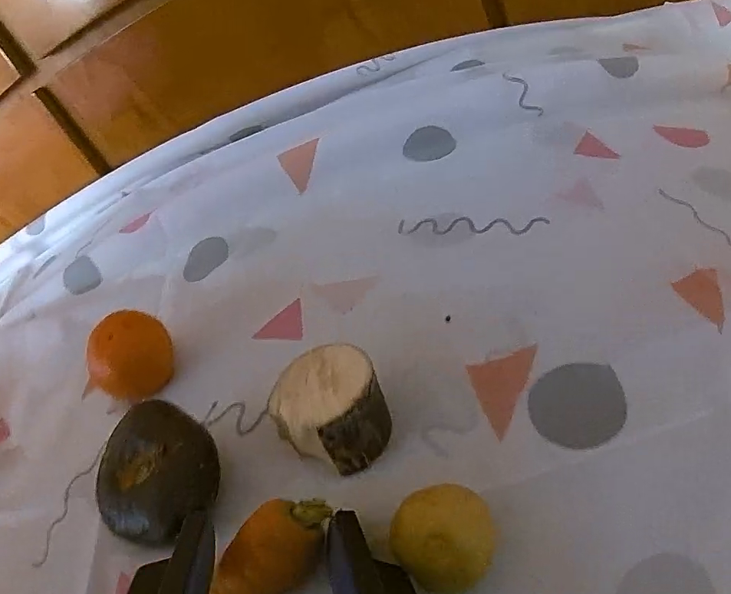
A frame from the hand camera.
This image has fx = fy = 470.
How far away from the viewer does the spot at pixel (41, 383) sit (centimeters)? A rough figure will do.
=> 22 centimeters
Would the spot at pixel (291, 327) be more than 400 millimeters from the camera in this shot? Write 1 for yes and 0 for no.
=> 0
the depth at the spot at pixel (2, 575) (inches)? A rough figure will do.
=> 5 inches
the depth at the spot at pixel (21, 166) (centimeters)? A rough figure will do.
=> 37 centimeters
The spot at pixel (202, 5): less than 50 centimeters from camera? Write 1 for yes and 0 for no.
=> 1
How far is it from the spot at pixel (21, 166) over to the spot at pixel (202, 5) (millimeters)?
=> 239 millimeters
